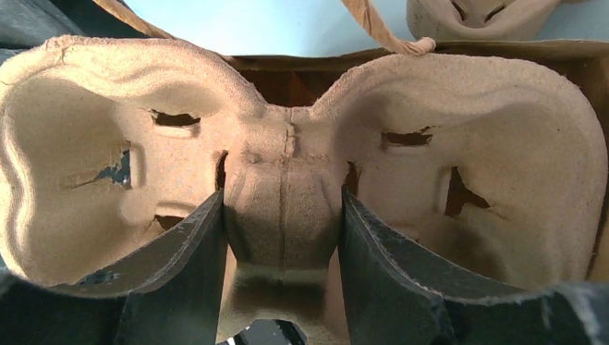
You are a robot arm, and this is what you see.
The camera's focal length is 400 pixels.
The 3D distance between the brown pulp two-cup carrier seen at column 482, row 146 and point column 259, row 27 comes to 39.0 cm.
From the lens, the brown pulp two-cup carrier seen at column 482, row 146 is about 14.8 cm away.
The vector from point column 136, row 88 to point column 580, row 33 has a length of 43.1 cm.
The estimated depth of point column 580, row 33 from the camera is 38.9 cm.
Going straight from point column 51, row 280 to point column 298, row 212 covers 10.4 cm.
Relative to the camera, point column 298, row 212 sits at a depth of 12.2 cm.
